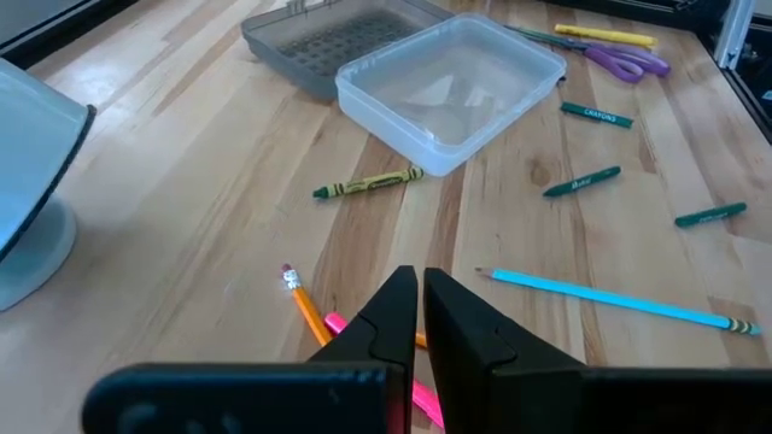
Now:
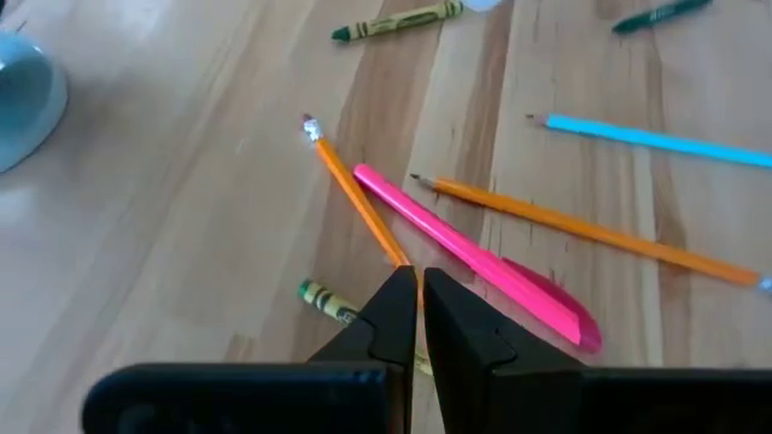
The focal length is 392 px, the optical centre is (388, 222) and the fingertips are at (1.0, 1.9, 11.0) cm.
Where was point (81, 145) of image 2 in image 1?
[79, 288]
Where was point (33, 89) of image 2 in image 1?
[45, 236]
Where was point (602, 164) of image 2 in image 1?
[541, 312]
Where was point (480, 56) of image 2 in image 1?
[437, 212]
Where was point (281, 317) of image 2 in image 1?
out of view
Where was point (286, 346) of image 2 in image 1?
out of view
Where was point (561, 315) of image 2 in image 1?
out of view
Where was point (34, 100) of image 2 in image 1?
[44, 246]
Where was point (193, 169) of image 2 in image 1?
[180, 314]
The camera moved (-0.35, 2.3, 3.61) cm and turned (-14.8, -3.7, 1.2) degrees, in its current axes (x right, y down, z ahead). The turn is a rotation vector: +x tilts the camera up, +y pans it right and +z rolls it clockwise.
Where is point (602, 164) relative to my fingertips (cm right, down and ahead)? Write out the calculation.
Match in image 1: (541, 312)
Lens distortion: small
With the camera's turn undone = (541, 312) rotated by (14.8, 3.7, -1.2) degrees = (568, 207)
Shift in y = 207 - 164 = 43 px
Pixels from centre = 207 - 222 = -15 px
Depth = (focal length * move down - pixels from centre * move ahead) / shift = (392 * 2.3 - (-15) * 3.61) / 43 = (901.6 - (-54.15)) / 43 = 955.75 / 43 = 22.2 cm
Right of the camera = (x - centre x) * depth / focal length = (602 - 388) * 22.2 / 392 = 12.1 cm
Down from the camera = (y - centre y) * depth / focal length = (164 - 222) * 22.2 / 392 = -3.3 cm
Offset = (right, down, depth) - fingertips = (12.1, -3.3, 22.2) - (1.0, 1.9, 11.0) = (11.1, -5.2, 11.2) cm
If I closed now, would that point be between the fingertips? no
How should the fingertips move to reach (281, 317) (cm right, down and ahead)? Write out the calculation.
Match in image 1: out of view, so can't triangulate
Depth by eye ~ 17.4 cm
Right of the camera = (x - centre x) * depth / focal length = (281 - 388) * 17.4 / 392 = -4.7 cm
Down from the camera = (y - centre y) * depth / focal length = (317 - 222) * 17.4 / 392 = 4.2 cm
Offset = (right, down, depth) - fingertips = (-4.7, 4.2, 17.4) - (1.0, 1.9, 11.0) = (-5.7, 2.3, 6.4) cm
If I closed now, would that point be between the fingertips? no
